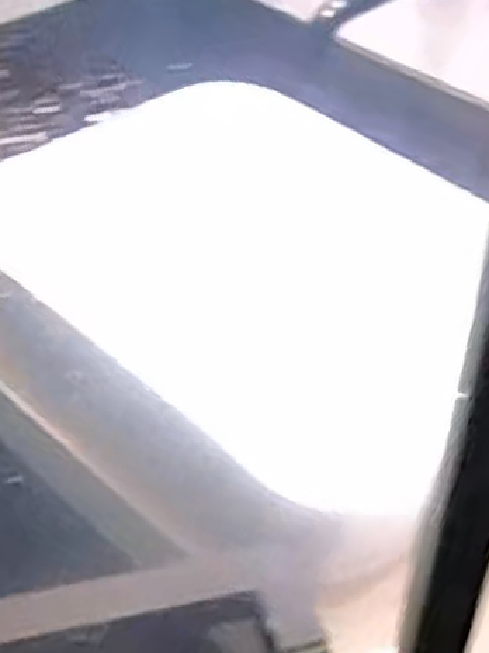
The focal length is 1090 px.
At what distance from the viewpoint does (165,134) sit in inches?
45.99

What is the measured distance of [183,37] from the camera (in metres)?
1.26

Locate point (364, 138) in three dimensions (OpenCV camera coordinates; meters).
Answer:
(0.125, -0.197, 1.128)

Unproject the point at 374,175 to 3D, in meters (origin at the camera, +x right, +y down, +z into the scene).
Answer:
(0.135, -0.158, 1.128)

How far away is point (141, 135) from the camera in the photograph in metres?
1.16

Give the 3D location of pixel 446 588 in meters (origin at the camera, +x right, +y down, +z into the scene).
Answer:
(0.190, 0.246, 1.049)

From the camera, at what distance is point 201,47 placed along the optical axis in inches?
49.36

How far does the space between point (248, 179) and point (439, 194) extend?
0.680 ft

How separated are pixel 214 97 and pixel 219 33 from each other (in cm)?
11.7

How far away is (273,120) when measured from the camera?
1.16m

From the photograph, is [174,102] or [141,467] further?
[174,102]

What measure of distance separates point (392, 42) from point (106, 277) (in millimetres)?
388

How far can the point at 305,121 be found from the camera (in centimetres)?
115.7

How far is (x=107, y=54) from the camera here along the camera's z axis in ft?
4.09

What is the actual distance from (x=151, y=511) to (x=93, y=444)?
0.07 metres

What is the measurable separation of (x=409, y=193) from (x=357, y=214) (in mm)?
62

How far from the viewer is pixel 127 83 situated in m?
1.26

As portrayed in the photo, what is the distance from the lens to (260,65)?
1247mm

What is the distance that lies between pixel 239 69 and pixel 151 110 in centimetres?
15.2
